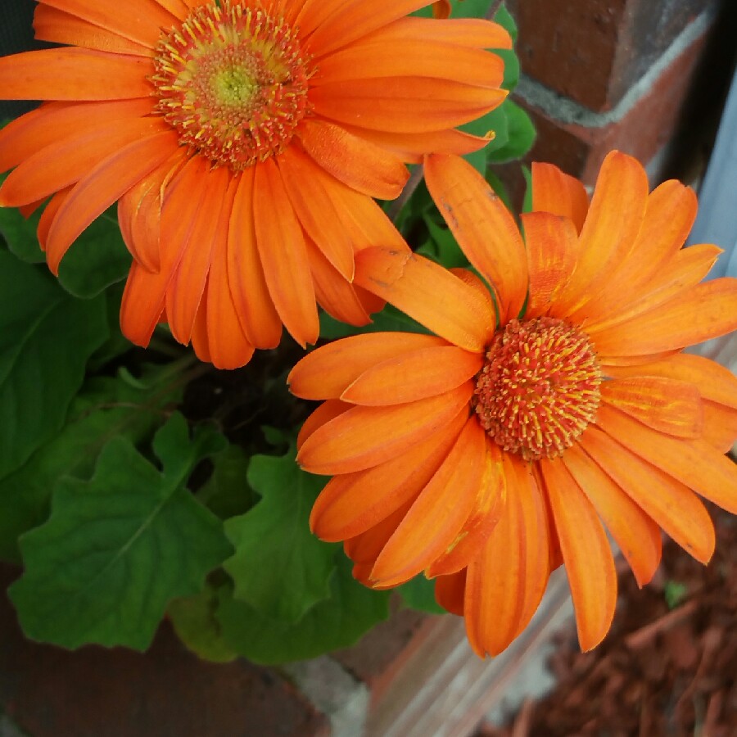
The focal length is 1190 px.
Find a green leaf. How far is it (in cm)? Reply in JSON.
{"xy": [120, 545], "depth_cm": 28.5}
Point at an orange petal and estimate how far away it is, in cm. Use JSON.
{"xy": [498, 579], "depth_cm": 22.0}
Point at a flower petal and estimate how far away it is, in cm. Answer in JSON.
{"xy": [582, 555], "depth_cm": 22.5}
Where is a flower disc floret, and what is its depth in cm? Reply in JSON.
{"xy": [538, 387], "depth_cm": 23.0}
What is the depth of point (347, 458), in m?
0.203
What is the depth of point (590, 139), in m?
0.336
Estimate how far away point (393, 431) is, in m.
0.206
